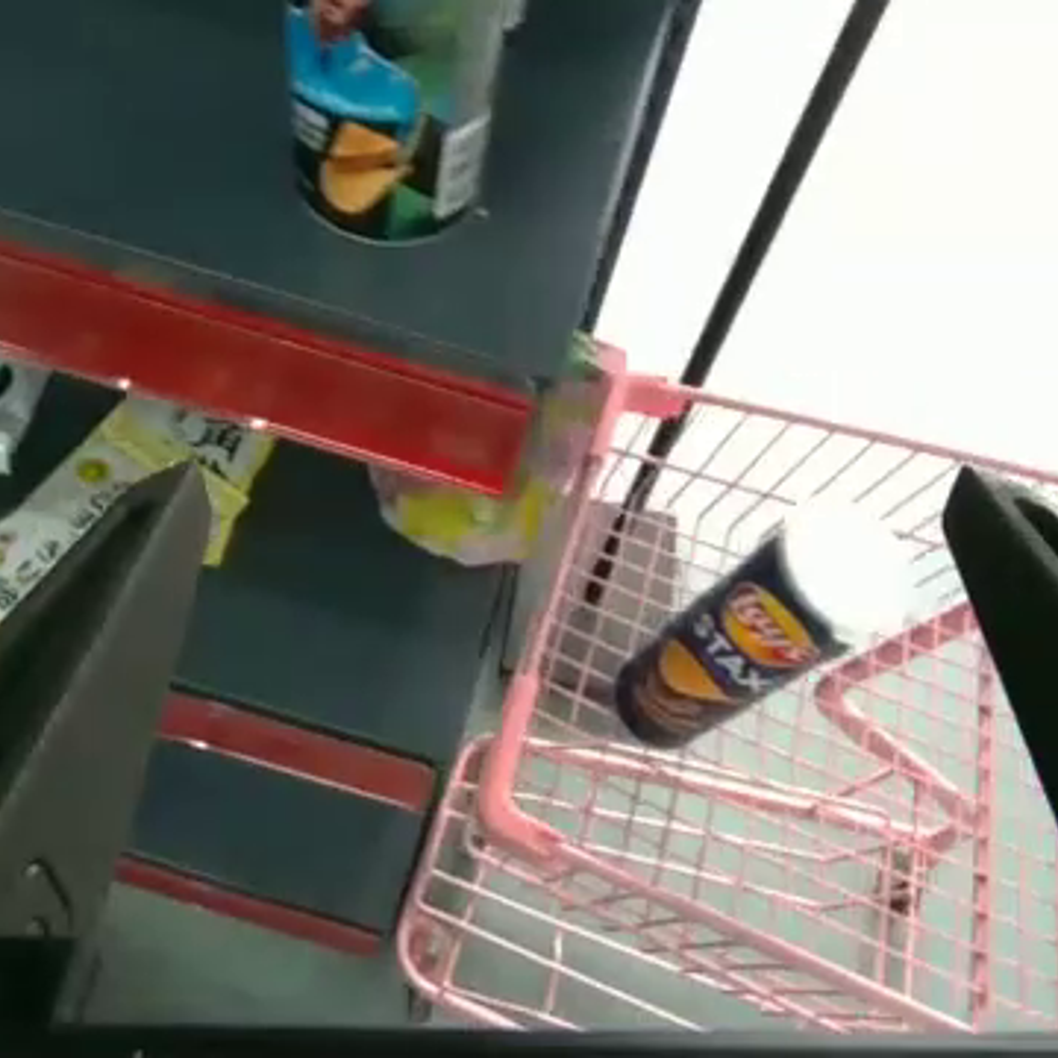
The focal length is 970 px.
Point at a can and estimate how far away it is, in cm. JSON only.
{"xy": [395, 60], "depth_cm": 27.7}
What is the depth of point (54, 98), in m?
0.352
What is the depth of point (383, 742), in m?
0.682
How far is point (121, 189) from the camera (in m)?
0.331
